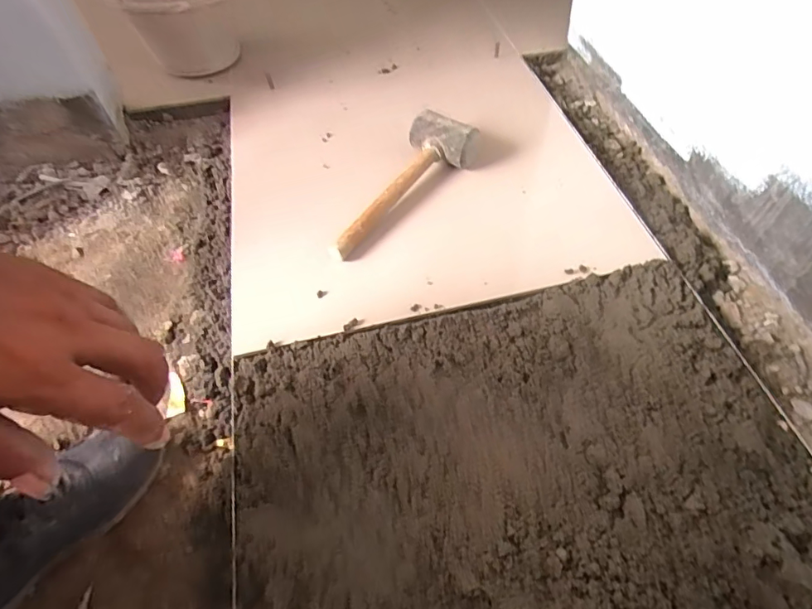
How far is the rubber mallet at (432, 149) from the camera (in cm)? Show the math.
Endpoints: (439, 113), (344, 260)
Actual size ≈ 26.5 cm
Size in pixels = √((439 − 344)² + (260 − 113)²) = 175 px
Focal length ≈ 490 px
Distance from the camera = focal length × actual size ÷ size in pixels = 490 × 26.5 ÷ 175 = 74.2 cm
